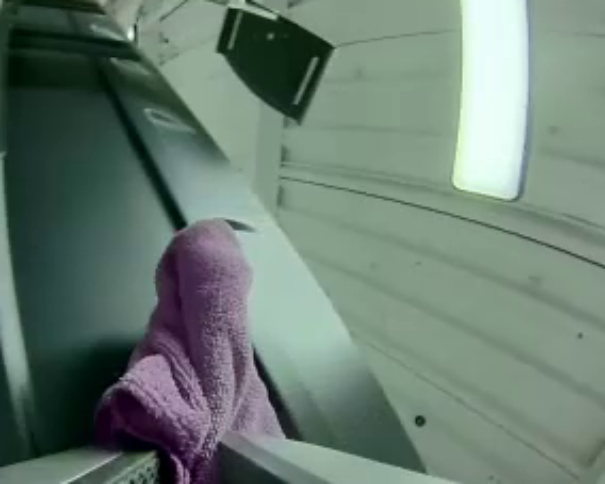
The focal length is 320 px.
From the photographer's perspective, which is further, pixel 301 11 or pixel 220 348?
pixel 301 11

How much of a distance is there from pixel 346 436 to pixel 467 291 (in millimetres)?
1341

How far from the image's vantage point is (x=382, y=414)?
0.714 ft

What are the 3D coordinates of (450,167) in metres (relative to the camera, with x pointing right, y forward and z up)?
(0.612, 1.347, 0.302)

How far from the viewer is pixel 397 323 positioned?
157.8 cm

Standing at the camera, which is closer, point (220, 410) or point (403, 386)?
point (220, 410)

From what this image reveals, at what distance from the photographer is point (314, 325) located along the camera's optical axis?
0.229m

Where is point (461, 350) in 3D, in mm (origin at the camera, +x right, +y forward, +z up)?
(698, 1366, -445)

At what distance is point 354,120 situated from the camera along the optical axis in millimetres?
1625

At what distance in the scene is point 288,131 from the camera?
1932 millimetres

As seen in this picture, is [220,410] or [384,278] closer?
[220,410]

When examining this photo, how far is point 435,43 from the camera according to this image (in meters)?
1.282

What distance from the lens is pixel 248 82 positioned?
1.618ft

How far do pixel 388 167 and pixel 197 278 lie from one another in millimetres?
1537

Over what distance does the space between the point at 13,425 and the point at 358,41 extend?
5.983 ft

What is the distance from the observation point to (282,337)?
7.60 inches

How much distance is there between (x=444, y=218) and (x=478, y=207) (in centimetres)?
14.7

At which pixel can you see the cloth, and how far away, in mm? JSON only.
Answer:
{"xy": [190, 421], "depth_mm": 82}
